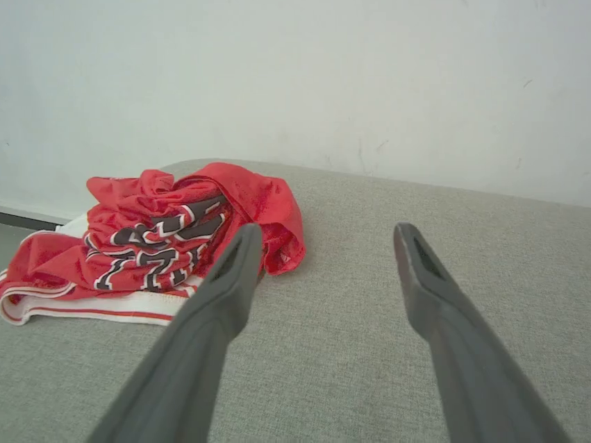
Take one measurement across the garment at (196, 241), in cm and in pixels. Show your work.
Physical size: about 25.5 cm
Endpoints: (9, 263), (303, 230)
Size in pixels = sqrt((303 - 9)^2 + (263 - 230)^2) = 296 px
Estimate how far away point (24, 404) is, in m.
0.200
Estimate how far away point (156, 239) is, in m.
0.254
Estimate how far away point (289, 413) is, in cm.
19.7
